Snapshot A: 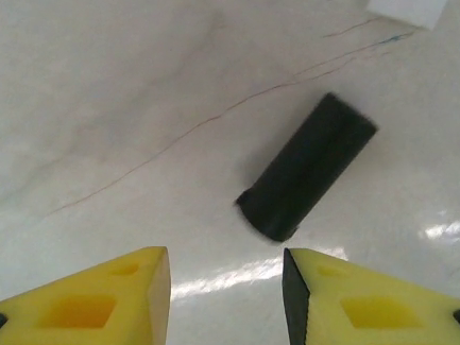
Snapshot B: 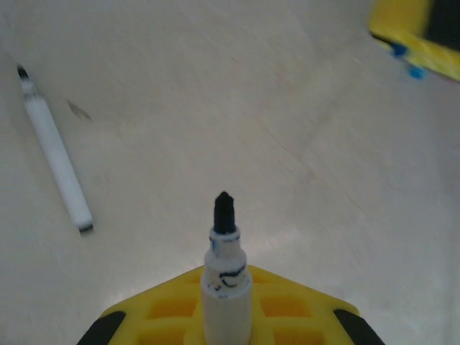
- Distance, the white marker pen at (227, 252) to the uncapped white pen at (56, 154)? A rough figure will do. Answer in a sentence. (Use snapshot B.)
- The white marker pen at (227, 252) and the uncapped white pen at (56, 154) are 0.13 m apart.
